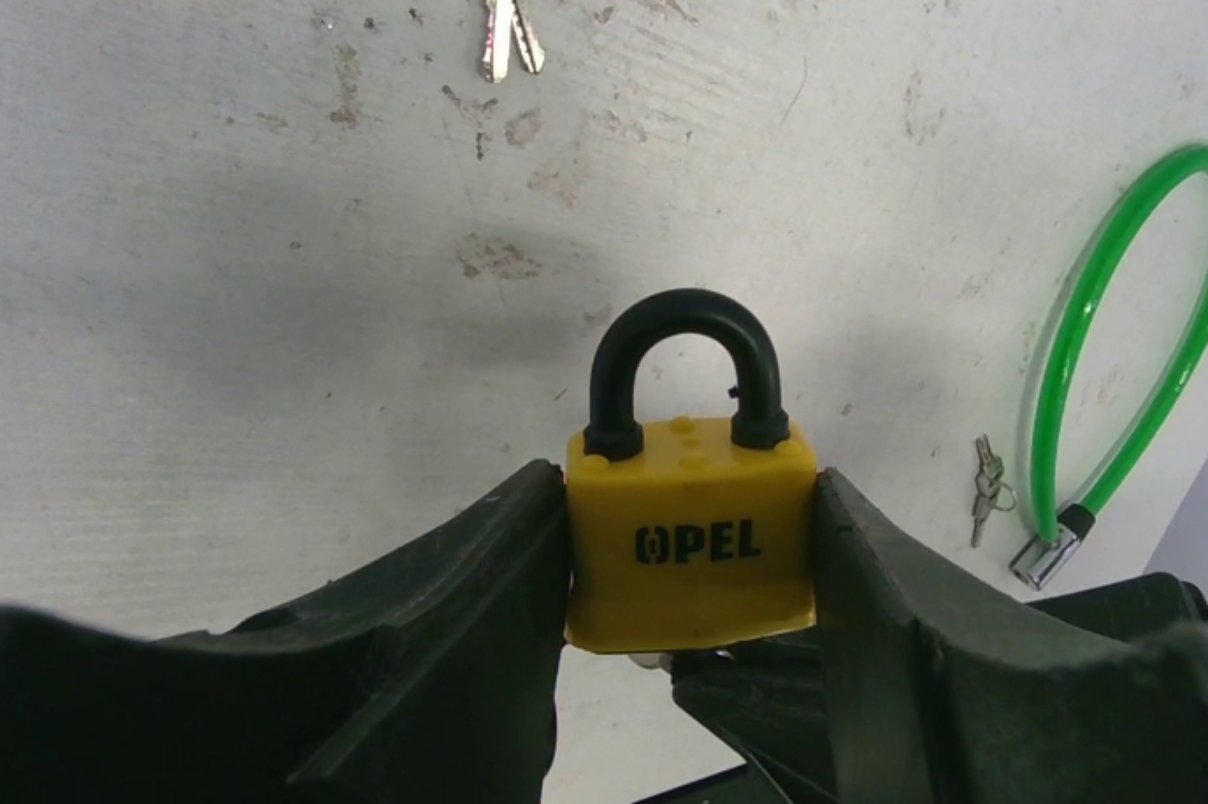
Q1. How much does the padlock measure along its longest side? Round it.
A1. It's 6 cm long.

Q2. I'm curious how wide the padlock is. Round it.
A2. My estimate is 4 cm.

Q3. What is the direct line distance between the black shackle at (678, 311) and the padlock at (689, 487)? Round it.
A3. About 3 cm, straight-line.

